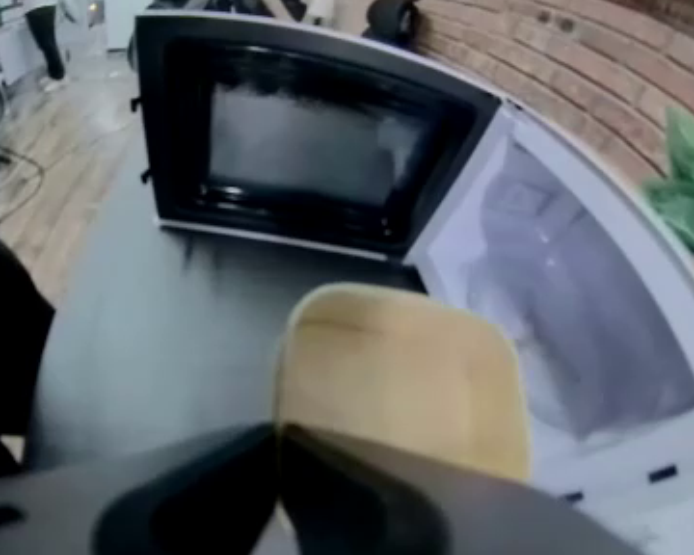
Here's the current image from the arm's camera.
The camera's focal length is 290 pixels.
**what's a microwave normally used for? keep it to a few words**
heating up food

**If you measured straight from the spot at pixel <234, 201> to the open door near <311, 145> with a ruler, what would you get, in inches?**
4.4 inches

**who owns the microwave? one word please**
unknown

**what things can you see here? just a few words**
microwave, yellowish container, gripper, brick wall, green leaves

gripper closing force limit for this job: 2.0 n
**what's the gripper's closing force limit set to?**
the closing force limit is set to 2.0 n.

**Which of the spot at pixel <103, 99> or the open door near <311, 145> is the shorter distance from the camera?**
the open door near <311, 145>

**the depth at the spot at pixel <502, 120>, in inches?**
10.5 inches

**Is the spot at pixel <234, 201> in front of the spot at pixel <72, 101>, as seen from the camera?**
yes

